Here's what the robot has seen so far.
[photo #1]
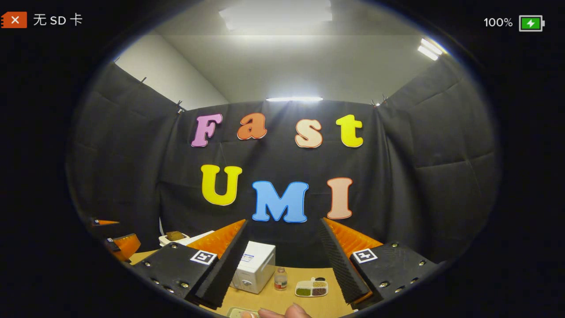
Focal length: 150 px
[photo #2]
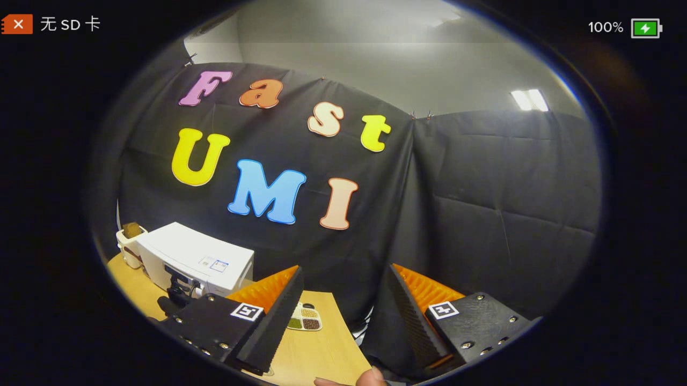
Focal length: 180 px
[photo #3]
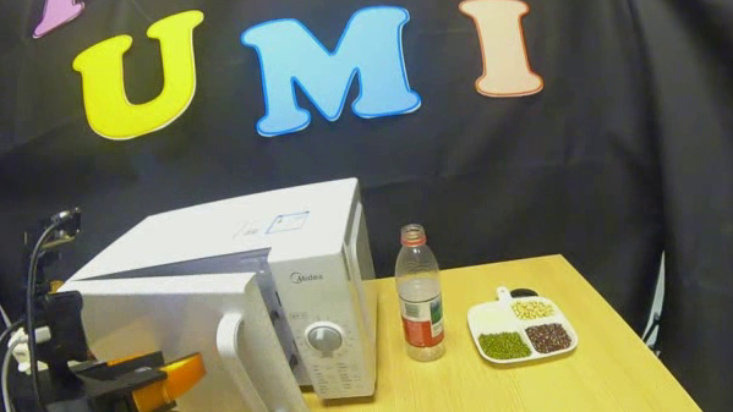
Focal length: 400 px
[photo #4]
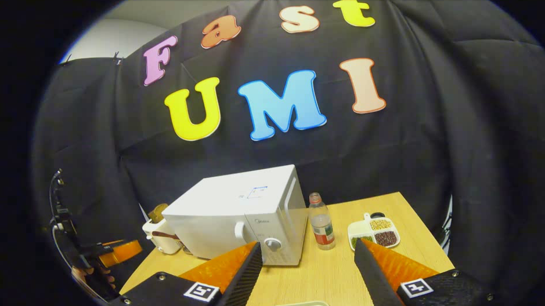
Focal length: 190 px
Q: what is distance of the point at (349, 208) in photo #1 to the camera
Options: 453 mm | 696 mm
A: 696 mm
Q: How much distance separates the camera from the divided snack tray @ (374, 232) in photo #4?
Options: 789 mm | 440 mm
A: 440 mm
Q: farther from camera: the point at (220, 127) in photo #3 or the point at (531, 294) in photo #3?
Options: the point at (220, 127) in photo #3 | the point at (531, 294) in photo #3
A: the point at (220, 127) in photo #3
